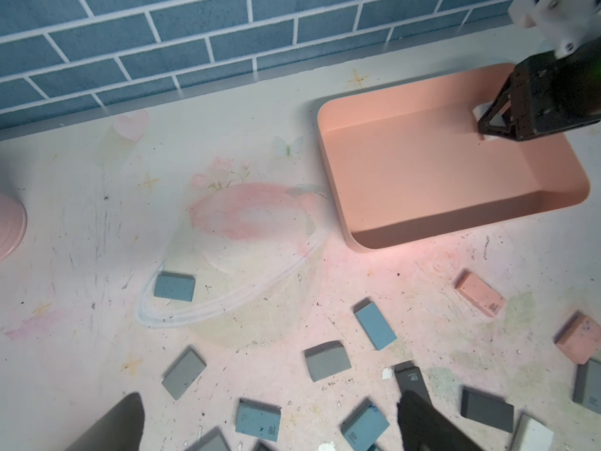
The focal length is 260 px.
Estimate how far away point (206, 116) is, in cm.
37.7
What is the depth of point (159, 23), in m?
0.333
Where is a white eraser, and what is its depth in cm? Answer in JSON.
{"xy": [534, 436], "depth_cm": 26.3}
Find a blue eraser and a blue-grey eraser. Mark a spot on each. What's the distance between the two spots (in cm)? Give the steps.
Blue eraser: pixel (375, 325), depth ≈ 28.8 cm
Blue-grey eraser: pixel (259, 419), depth ≈ 27.1 cm
Offset across the image ≈ 15.4 cm
Depth offset = 28.8 − 27.1 = 1.7 cm
Straight-line distance = √(offset across the image² + depth offset²) = √(15.4² + 1.7²) = 15.5 cm
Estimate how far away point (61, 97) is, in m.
0.391
